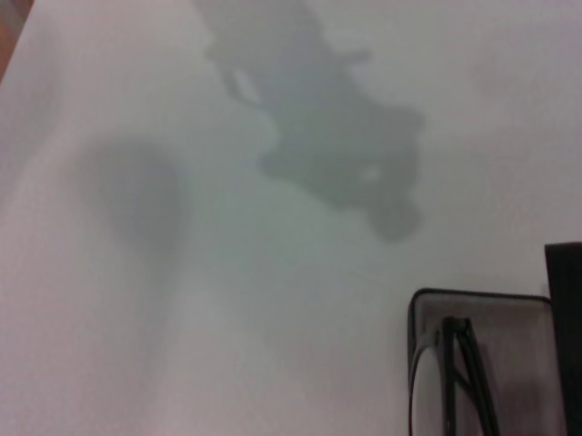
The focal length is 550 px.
Measured from the camera, the closer of point (x=341, y=58) and the case near (x=427, y=304) is the case near (x=427, y=304).
Relative to the camera, point (x=521, y=191) sits at a depth of 31 cm.
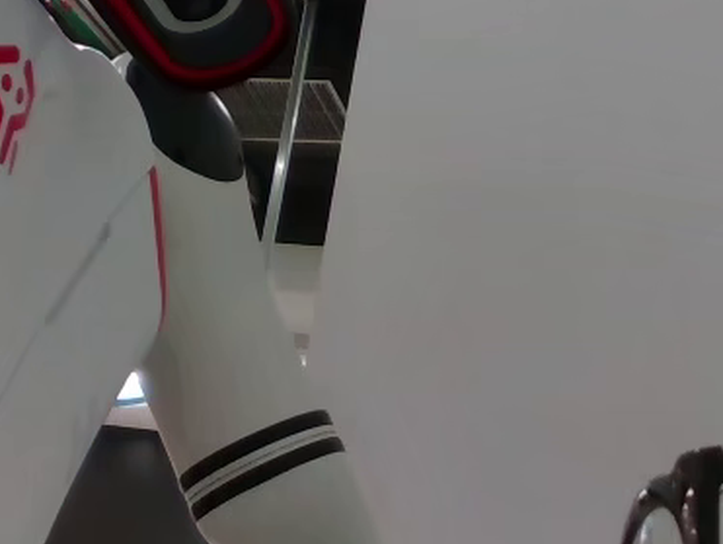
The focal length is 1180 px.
Measured from the camera, the closer of point (x=207, y=388) and point (x=564, y=180) is point (x=207, y=388).
Relative to the camera, point (x=472, y=447) sits at a depth of 73 cm.
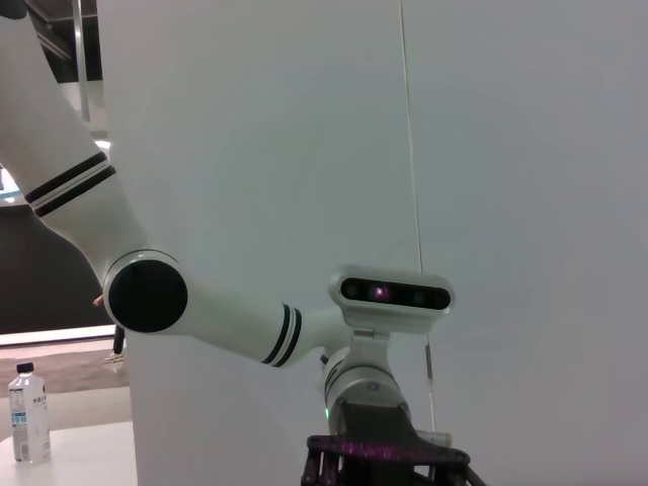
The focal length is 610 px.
Relative to the camera, point (x=182, y=350) sits at a depth of 71 cm.
